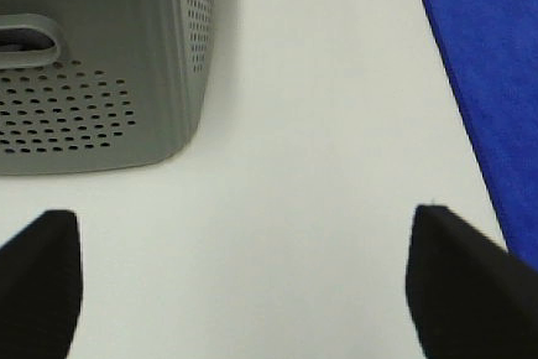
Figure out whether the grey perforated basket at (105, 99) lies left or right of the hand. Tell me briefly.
Left.
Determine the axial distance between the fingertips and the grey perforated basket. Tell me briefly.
23.9 cm or so.
